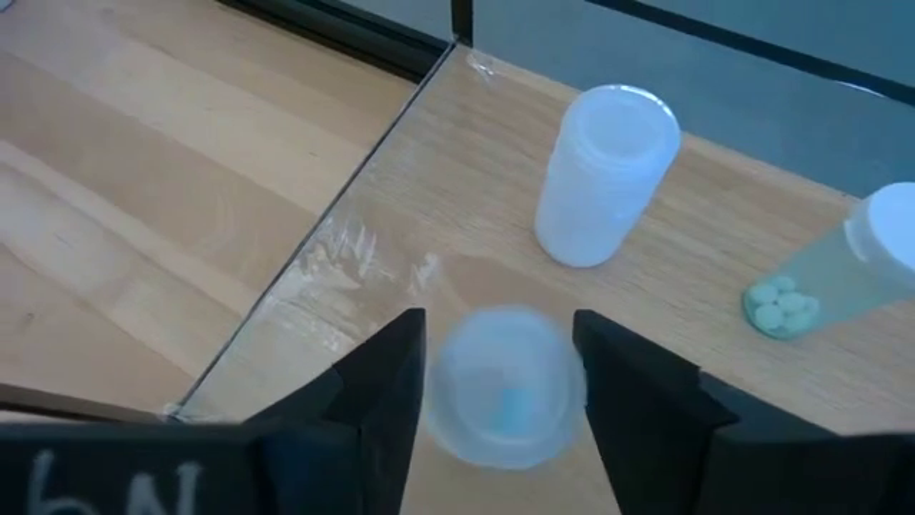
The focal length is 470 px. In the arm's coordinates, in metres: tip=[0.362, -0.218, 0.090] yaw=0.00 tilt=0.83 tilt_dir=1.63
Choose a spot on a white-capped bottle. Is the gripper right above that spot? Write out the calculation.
White-capped bottle: at (503, 386)
Spot straight below the gripper: (500, 336)
Error right in the picture ≈ 0.000 m
Error up in the picture ≈ -0.015 m
Picture right, in the arm's axes = (cos(yaw), sin(yaw)) = (cos(0.00), sin(0.00)) = (1.000, 0.000)
Picture up, in the arm's axes = (-sin(yaw), cos(yaw)) = (0.000, 1.000)
Move = error right × picture right + error up × picture up = 0.000 × (1.000, 0.000) + (-0.015) × (0.000, 1.000) = (0.000, -0.015) m
Goal = tip + move = (0.362, -0.218) + (0.000, -0.015) = (0.362, -0.233) m
Distance to move = √(0.000² + (-0.015)²) = 0.015 m
Lined up (within 0.02 m)? 0.015 < 0.02, so yes
